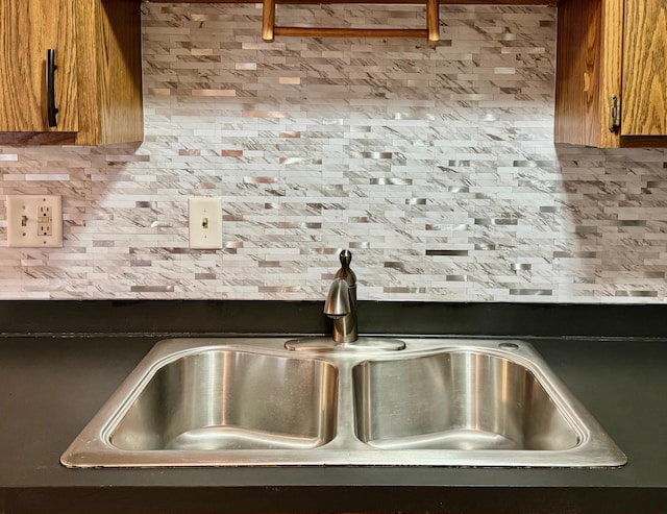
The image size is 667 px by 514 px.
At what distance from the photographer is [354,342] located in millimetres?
1699

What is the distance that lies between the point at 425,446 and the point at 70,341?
0.78 m

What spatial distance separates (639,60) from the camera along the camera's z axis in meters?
1.35

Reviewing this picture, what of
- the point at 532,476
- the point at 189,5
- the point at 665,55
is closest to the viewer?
the point at 532,476

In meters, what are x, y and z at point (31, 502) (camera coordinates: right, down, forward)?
(-0.41, 0.33, 1.10)

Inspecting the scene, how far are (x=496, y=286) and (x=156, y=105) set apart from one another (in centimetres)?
82

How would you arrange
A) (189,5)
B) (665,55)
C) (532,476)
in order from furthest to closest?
(189,5) > (665,55) > (532,476)

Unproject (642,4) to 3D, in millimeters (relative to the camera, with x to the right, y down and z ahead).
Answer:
(510, -417, 1344)

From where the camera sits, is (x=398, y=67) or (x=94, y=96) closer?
(x=94, y=96)

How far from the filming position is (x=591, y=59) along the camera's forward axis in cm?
145

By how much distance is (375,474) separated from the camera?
1128mm

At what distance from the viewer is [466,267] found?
1.76 meters

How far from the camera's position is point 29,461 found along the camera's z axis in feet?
3.84

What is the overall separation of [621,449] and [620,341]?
0.58 m

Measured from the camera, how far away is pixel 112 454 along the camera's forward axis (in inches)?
46.3

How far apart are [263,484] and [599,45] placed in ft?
3.01

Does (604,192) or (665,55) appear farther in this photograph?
(604,192)

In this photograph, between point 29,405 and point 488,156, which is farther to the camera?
point 488,156

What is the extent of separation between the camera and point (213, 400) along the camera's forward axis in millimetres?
1678

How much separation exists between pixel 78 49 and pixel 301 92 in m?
0.50

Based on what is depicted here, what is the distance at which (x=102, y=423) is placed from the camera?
1.29 m

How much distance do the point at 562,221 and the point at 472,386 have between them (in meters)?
0.40

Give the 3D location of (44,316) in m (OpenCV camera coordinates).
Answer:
(-0.63, 0.13, 1.76)
